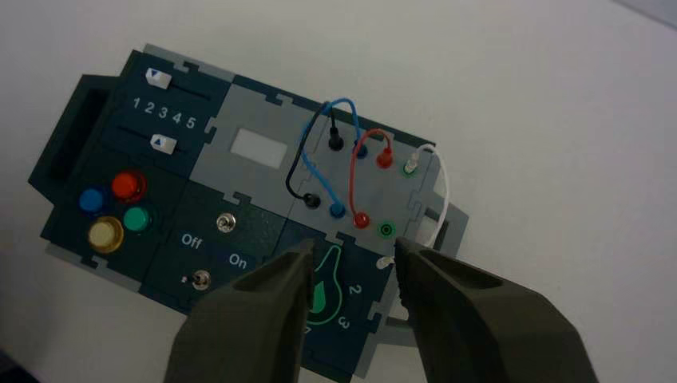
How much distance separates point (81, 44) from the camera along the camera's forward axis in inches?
16.95

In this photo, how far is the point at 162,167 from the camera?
1.023 feet

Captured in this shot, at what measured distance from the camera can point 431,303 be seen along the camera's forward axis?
10.2 centimetres

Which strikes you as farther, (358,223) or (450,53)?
(450,53)

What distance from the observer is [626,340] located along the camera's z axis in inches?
13.46

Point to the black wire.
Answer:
(311, 200)

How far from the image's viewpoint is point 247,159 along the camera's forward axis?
308 mm

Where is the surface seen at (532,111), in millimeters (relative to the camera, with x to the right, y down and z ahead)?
(224, -90, 385)

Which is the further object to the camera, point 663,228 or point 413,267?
point 663,228

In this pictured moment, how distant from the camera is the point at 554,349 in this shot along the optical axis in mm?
70

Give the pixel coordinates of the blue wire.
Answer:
[338,211]

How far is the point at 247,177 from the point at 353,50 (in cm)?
21.3

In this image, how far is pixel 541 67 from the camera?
1.287 feet

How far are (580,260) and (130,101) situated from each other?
48.4 centimetres

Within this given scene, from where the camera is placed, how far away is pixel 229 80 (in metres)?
0.321

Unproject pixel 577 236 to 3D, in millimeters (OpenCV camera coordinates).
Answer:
(258, 50, 361)

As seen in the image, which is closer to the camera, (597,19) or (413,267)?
(413,267)

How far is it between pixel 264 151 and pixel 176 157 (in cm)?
8.2

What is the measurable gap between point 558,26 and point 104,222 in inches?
20.84
